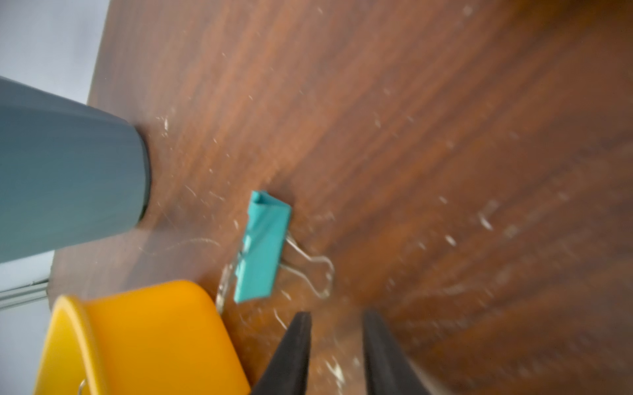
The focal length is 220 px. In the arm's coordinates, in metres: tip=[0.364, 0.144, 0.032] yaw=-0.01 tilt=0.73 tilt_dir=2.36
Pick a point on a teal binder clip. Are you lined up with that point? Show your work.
Teal binder clip: at (254, 266)
Spot straight below the gripper: (344, 312)
Error right in the image: about -0.046 m
Error up in the image: about 0.017 m
Image right, in the arm's axes = (cos(yaw), sin(yaw)) = (cos(-0.01), sin(-0.01)) = (1.000, -0.010)
Image up, in the arm's axes = (-sin(yaw), cos(yaw)) = (0.010, 1.000)
Move = error right * image right + error up * image up = -0.046 * (1.000, -0.010) + 0.017 * (0.010, 1.000) = (-0.046, 0.017) m
Goal = tip + move = (0.364, 0.144) + (-0.046, 0.017) = (0.318, 0.161) m
Length of the move = sqrt((-0.046)^2 + 0.017^2) = 0.049 m
Lined up (within 0.02 m)? 0.049 >= 0.02, so no
